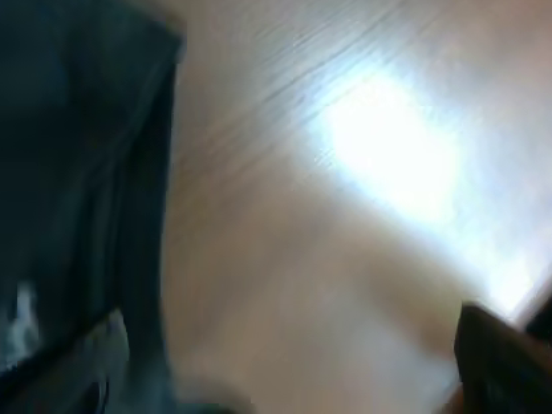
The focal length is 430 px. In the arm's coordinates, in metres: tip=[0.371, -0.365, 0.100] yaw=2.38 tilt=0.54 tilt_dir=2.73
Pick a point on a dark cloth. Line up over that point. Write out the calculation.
Dark cloth: at (23, 67)
Spot straight below the gripper: (170, 195)
Offset right in the image ≈ -0.047 m
Offset up in the image ≈ 0.053 m
Image right, in the arm's axes = (cos(yaw), sin(yaw)) = (cos(2.38), sin(2.38)) = (-0.724, 0.690)
Image up, in the arm's axes = (-sin(yaw), cos(yaw)) = (-0.690, -0.724)
Move = offset right * image right + offset up * image up = -0.047 * (-0.724, 0.690) + 0.053 * (-0.690, -0.724) = (-0.003, -0.071) m
Target = tip + move = (0.371, -0.365) + (-0.003, -0.071) = (0.368, -0.436) m
Distance to move = sqrt((-0.003)^2 + (-0.071)^2) = 0.071 m
Already lined up (within 0.02 m)? 0.071 >= 0.02, so no
